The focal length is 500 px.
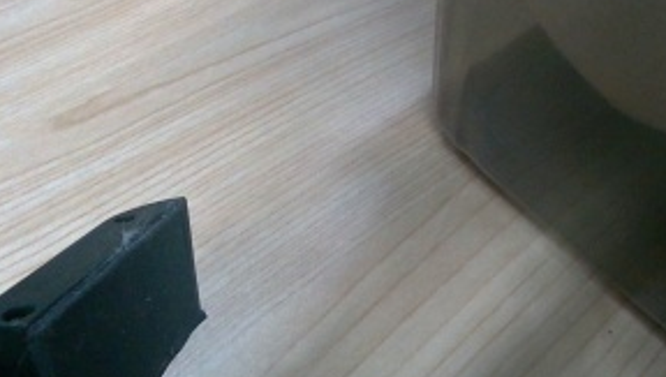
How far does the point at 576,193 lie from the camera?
109 mm

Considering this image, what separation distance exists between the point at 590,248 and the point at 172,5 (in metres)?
0.169

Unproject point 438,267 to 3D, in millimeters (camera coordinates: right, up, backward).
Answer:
(29, -22, -136)

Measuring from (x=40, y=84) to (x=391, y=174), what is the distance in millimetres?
120

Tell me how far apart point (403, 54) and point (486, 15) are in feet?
0.261

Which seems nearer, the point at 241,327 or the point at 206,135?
the point at 241,327

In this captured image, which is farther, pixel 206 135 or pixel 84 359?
pixel 206 135

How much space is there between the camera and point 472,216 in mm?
144

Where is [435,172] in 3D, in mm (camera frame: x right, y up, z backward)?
(32, 5, -153)

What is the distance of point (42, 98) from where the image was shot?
17.4 centimetres

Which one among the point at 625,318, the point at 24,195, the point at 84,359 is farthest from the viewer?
the point at 24,195

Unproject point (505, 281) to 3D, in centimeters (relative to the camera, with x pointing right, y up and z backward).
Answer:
(4.7, -2.5, -13.3)

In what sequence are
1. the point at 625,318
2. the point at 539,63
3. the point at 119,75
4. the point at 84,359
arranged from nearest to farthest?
the point at 84,359 → the point at 539,63 → the point at 625,318 → the point at 119,75

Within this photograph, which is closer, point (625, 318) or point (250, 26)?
point (625, 318)

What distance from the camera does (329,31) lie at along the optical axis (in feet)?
0.619

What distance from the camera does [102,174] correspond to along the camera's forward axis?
15.7 cm

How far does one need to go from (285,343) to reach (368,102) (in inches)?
3.28

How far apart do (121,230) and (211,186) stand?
7.0 cm

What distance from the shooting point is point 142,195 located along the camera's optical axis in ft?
0.501

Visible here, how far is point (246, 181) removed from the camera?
154 millimetres

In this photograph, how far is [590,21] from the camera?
0.273ft

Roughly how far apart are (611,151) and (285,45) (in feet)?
0.409

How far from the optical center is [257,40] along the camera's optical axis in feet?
0.613
